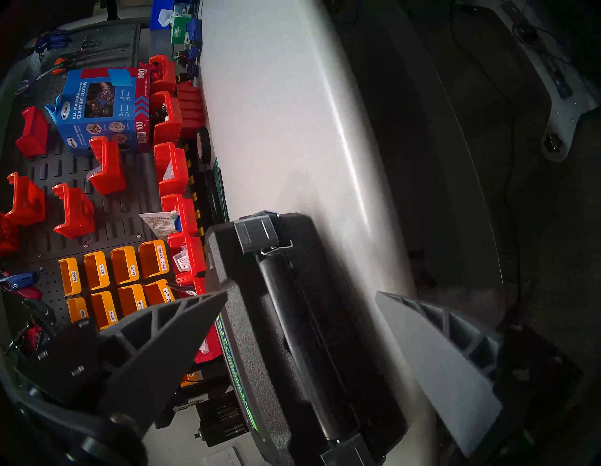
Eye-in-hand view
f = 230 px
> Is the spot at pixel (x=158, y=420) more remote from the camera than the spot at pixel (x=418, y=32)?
No.
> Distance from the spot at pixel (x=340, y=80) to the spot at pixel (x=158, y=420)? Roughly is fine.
63 cm.
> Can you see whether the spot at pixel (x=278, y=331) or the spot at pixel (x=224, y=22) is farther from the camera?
The spot at pixel (x=224, y=22).
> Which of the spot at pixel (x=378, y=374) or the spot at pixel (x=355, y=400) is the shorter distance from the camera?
The spot at pixel (x=355, y=400).
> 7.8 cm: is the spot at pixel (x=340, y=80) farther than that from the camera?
Yes.
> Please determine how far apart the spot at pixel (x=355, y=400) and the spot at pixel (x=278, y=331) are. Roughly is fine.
8 cm.
